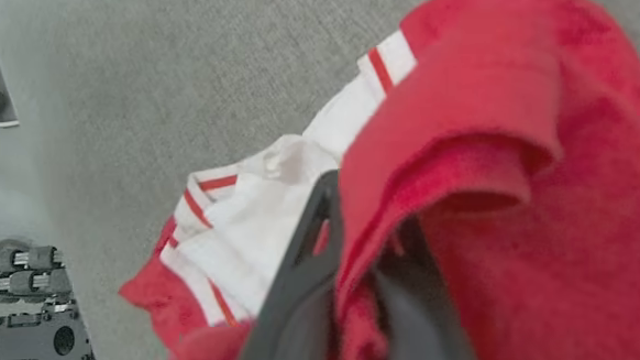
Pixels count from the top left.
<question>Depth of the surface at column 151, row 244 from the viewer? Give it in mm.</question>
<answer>~230 millimetres</answer>
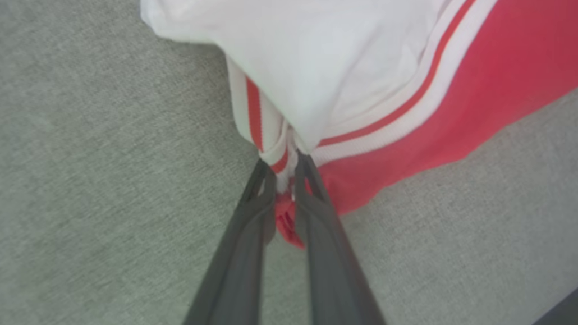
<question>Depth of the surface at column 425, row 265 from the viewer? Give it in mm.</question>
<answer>~136 millimetres</answer>
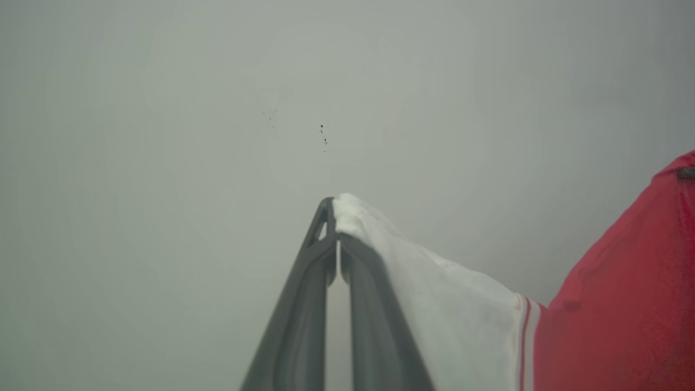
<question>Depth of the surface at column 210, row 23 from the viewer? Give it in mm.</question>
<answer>~406 millimetres</answer>
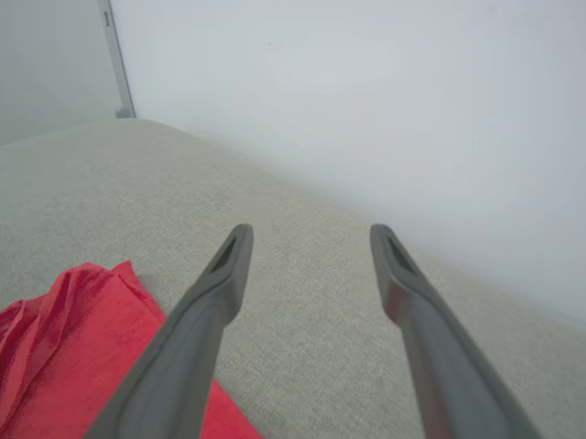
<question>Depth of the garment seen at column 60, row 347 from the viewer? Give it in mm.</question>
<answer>~207 millimetres</answer>
